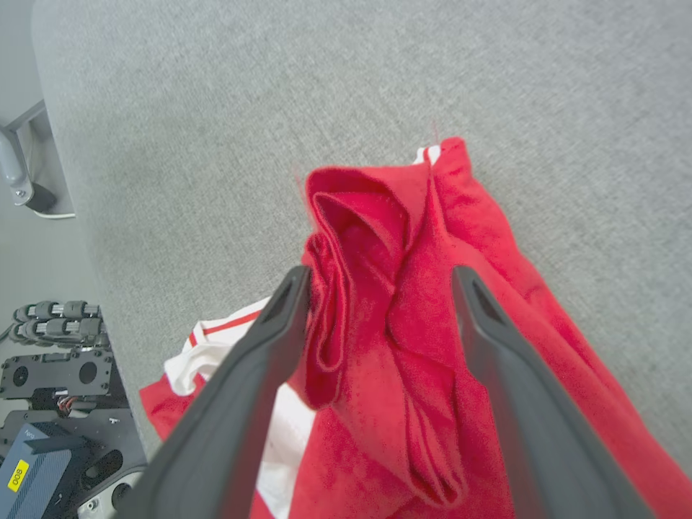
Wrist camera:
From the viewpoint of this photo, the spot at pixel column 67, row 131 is 10.9 inches away.
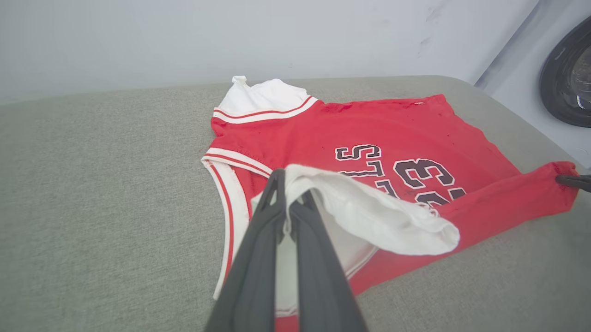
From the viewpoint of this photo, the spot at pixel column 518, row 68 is 38.6 inches away.
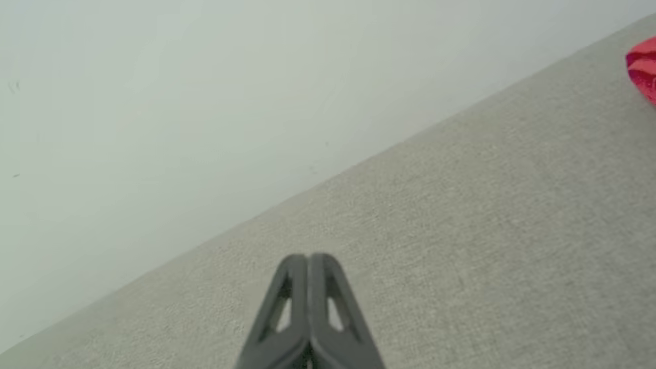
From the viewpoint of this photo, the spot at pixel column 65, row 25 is 24.3 inches away.
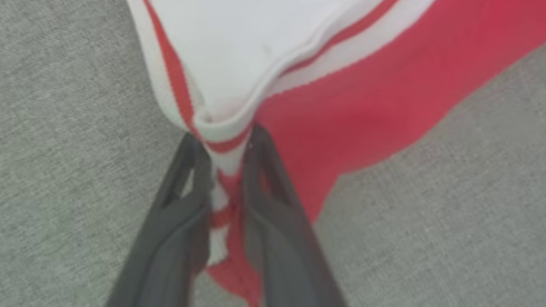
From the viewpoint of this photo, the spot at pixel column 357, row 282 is 6.8 inches away.
